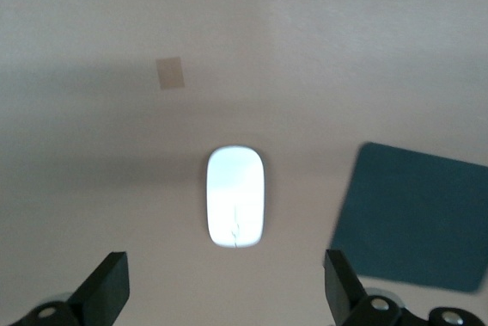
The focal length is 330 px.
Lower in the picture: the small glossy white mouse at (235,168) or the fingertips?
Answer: The fingertips.
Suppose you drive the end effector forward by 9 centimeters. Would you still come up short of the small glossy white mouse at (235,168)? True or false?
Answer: True.
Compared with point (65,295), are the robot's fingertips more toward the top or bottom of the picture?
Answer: Top.
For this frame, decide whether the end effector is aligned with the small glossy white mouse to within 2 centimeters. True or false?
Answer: True.
